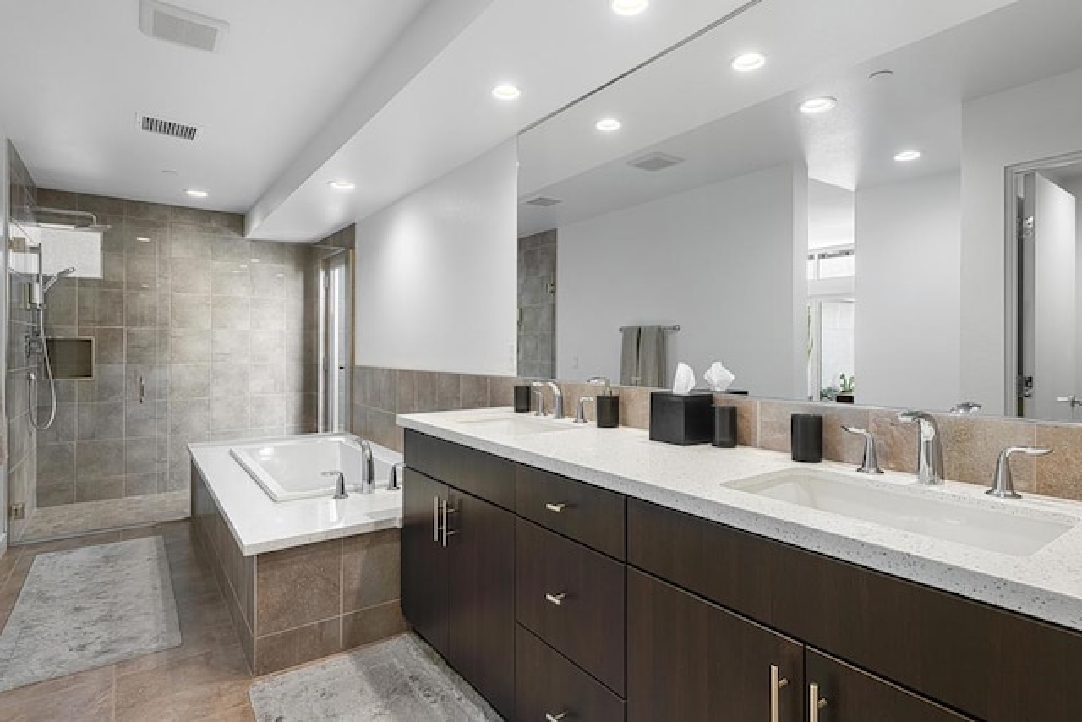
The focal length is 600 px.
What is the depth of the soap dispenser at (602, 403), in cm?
223.6
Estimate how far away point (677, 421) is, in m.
1.807
